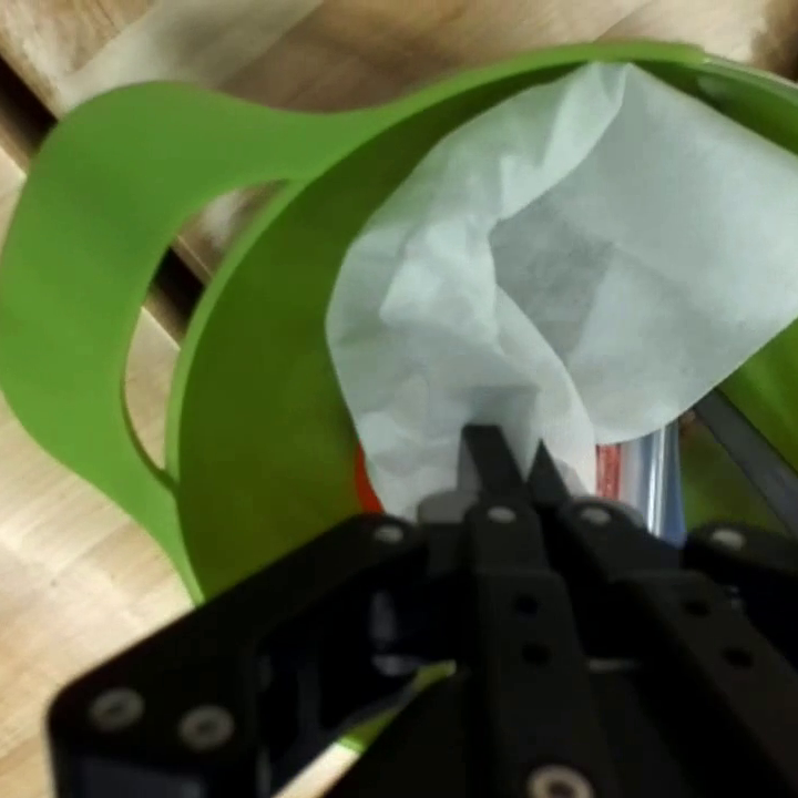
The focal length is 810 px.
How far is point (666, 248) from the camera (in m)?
0.172
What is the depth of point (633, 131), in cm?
16.5
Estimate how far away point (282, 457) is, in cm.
24.3
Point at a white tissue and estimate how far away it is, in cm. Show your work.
Pixel: (607, 239)
Opposite edges: (361, 444), (741, 128)
Apparent span = sqrt((741 - 361)^2 + (444 - 128)^2) = 494 px
True span: about 10.1 cm
Distance = focal length * true span / apparent span = 810 * 10.1 / 494 = 16.6 cm
